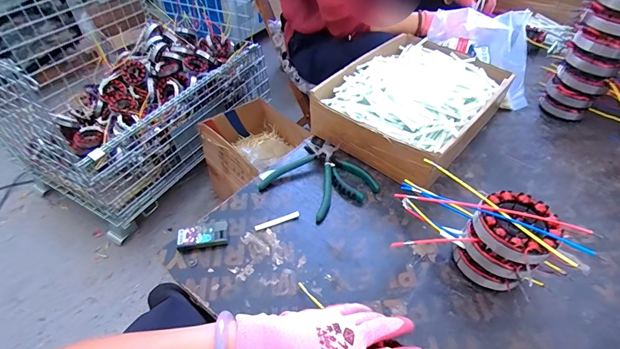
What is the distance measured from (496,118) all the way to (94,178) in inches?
40.06

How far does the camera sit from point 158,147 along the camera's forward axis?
3.574 feet

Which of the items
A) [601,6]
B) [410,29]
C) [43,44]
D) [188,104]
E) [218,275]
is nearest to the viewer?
[218,275]

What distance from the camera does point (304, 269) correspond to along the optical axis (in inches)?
17.51

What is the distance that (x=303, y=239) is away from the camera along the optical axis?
479 millimetres

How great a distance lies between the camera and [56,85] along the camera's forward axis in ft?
4.623

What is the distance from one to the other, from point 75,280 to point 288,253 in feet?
3.152

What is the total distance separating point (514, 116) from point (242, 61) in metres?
0.936

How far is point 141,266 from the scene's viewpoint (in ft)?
3.596

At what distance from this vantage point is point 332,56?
3.140 ft

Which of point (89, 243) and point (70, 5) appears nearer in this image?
point (89, 243)

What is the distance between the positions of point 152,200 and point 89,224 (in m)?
0.282

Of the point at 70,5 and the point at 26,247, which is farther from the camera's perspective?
the point at 70,5

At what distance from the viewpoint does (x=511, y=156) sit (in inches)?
23.85

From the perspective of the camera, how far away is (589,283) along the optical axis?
43.0cm

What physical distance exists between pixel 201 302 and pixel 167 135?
81.2 cm

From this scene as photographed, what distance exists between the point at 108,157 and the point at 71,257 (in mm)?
451

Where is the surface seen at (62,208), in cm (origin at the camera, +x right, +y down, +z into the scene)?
(-92.4, 12.7, 126.9)

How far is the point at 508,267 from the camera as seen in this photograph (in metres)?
0.381

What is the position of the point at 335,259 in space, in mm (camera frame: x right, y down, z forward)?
(35, 114, 458)

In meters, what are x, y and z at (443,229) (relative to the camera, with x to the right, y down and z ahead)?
(0.176, 0.073, 0.448)

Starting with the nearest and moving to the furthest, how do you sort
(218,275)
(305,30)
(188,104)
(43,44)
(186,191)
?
(218,275) → (305,30) → (188,104) → (186,191) → (43,44)

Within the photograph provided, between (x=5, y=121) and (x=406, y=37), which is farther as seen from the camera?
(x=5, y=121)
